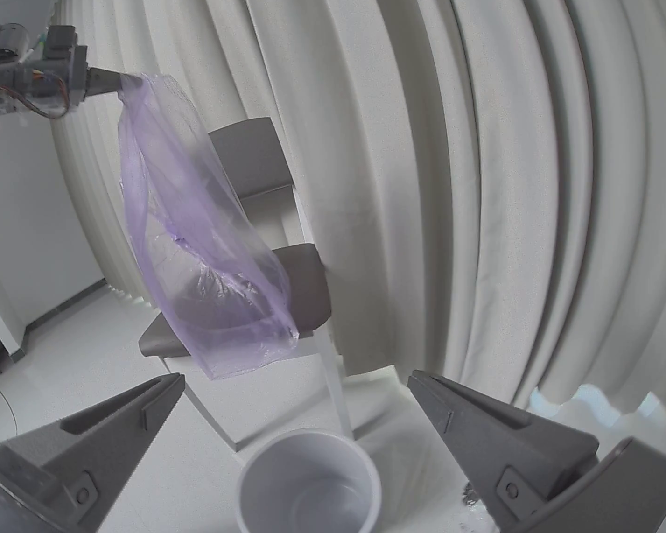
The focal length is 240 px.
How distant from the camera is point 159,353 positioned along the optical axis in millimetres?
356

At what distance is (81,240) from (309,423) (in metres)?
3.04

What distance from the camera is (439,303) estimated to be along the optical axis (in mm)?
496

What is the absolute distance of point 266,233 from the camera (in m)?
0.77

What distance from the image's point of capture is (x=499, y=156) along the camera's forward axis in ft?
0.99

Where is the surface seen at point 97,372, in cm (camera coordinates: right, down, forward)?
(-124.2, 60.2, 86.2)

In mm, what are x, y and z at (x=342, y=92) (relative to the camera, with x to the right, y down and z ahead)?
(29, -337, 407)

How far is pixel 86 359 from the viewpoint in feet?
3.16

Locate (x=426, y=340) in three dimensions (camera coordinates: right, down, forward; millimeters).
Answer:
(216, 167, 534)

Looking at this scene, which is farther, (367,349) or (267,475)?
(367,349)

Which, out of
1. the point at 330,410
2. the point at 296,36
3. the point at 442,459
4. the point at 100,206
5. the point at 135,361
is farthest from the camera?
the point at 100,206

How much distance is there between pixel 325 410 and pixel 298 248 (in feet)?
1.58

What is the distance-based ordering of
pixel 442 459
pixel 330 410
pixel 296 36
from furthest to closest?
pixel 330 410, pixel 442 459, pixel 296 36

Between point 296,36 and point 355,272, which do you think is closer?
point 296,36

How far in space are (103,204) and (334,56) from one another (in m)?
1.66

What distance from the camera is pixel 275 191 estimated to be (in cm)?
70.0

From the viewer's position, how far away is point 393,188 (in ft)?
1.46

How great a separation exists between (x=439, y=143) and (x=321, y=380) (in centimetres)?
74.3

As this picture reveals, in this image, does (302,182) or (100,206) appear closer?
(302,182)

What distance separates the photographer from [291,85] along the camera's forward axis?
1.259ft

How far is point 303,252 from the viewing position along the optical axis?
612 millimetres

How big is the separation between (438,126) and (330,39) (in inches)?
10.78

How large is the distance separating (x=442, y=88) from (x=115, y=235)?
6.088ft
